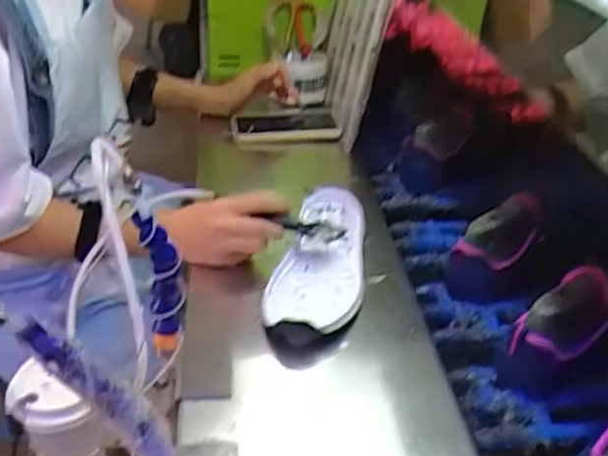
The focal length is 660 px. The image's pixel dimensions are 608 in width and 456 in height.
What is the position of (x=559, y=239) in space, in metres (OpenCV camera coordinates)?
(0.297, 0.013, 0.766)

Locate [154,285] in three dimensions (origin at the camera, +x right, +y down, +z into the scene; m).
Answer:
(-0.133, 0.051, 0.590)

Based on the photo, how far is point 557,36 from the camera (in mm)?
1262

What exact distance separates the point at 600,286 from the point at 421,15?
1.222 metres

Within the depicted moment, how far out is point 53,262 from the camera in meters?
0.794

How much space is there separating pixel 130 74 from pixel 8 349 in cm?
51.9

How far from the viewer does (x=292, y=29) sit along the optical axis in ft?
4.126

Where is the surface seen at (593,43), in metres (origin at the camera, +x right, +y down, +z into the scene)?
(0.531, -0.337, 1.205)

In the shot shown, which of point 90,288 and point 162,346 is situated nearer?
point 162,346

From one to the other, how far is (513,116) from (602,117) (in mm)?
178

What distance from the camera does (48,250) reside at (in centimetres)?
78.5

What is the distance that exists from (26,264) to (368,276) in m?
0.409

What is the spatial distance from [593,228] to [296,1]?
0.727 meters

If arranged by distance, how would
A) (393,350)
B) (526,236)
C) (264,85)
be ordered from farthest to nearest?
(264,85)
(526,236)
(393,350)

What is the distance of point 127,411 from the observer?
476 millimetres

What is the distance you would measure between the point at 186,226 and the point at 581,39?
2.991 ft

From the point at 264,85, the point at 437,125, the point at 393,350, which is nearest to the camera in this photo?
the point at 393,350

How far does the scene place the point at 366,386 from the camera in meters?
0.628

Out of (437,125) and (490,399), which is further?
(437,125)

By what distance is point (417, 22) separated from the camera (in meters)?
1.685

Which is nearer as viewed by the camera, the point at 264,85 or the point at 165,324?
the point at 165,324

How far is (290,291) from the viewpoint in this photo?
2.324 feet

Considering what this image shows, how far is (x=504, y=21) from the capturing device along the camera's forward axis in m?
1.243
